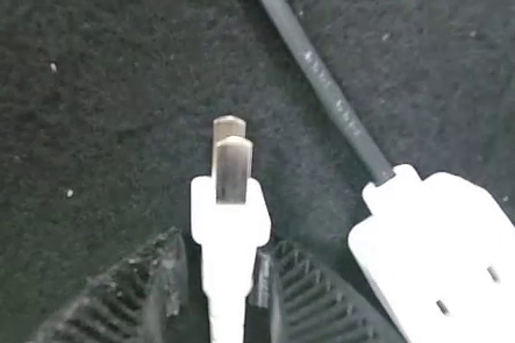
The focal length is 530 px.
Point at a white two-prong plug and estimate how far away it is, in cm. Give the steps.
Position in the image: (229, 211)
Edges: (192, 237), (269, 237)
Span in the image = 269 - 192 = 77 px
True span ≈ 1.6 cm
Depth = focal length * true span / span in the image = 530 * 1.6 / 77 = 11.0 cm
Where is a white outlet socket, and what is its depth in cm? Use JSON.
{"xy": [469, 299], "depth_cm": 10.5}
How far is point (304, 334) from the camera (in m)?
0.092
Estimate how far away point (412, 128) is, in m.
0.116
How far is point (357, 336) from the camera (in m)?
0.090
